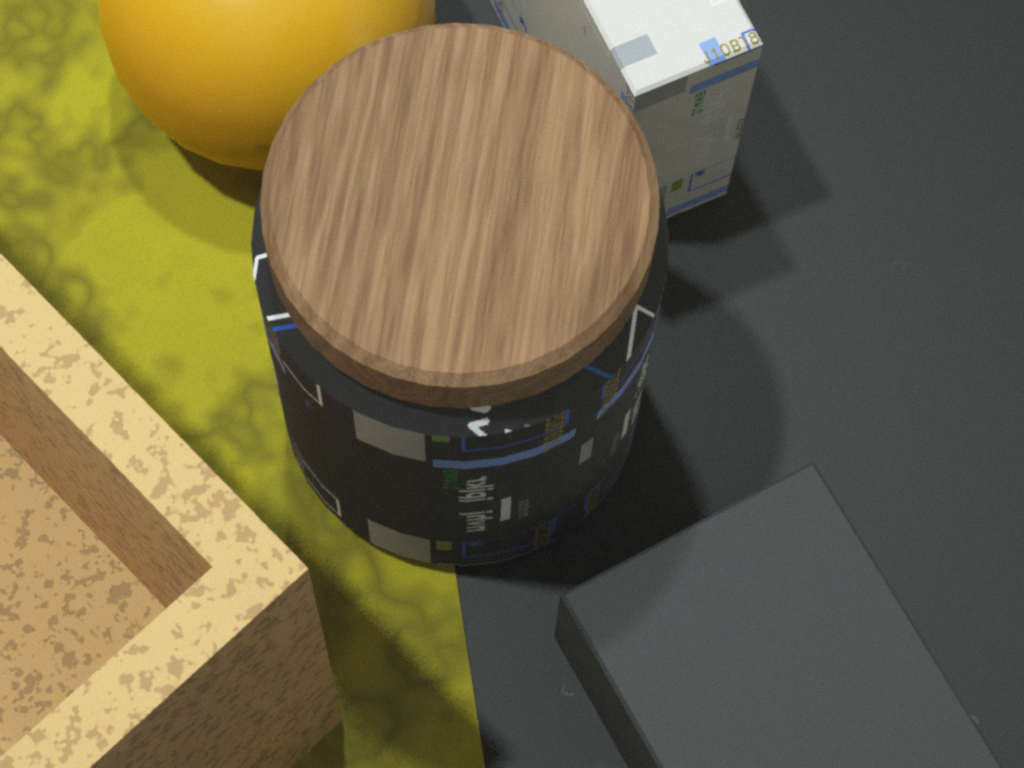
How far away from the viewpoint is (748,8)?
22.62 inches

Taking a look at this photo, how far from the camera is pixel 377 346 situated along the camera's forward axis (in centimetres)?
42.1

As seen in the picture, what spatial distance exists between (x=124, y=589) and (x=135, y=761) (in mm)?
115

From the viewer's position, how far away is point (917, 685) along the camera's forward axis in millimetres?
480

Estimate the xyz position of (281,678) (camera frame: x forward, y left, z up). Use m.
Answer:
(0.442, 0.043, -0.055)

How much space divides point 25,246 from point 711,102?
16.4 cm

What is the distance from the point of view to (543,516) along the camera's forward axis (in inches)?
19.61

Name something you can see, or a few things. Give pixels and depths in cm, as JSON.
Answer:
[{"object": "jar", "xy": [460, 288], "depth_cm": 42.5}]

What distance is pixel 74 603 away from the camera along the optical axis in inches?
20.34

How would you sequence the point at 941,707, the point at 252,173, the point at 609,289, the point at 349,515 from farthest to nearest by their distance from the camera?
the point at 252,173 → the point at 349,515 → the point at 941,707 → the point at 609,289

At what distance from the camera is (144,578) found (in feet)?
1.660

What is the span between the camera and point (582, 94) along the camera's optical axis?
0.439 m

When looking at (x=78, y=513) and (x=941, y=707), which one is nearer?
(x=941, y=707)

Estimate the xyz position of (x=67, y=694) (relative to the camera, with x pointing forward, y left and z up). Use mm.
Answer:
(510, 96, -67)

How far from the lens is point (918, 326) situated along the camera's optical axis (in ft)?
1.794

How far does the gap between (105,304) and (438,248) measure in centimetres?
14.1

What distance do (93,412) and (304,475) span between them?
0.119 metres

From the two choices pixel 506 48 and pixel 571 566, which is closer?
pixel 506 48
